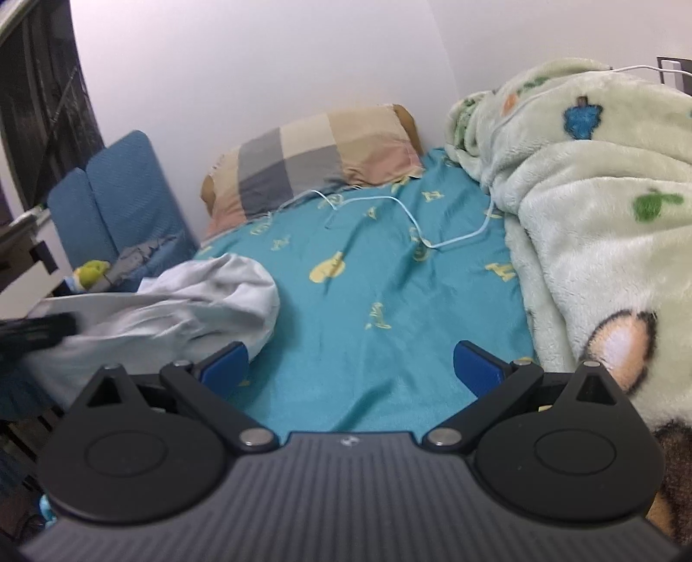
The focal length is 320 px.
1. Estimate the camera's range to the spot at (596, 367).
7.4 cm
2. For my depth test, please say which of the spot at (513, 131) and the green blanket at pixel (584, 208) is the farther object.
the spot at (513, 131)
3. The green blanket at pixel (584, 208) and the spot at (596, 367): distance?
15.1 cm
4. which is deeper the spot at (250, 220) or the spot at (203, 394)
the spot at (250, 220)
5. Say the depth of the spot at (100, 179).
108.5 cm
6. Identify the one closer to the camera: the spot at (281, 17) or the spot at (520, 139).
the spot at (520, 139)
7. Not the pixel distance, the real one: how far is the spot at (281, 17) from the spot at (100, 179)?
105.4 cm
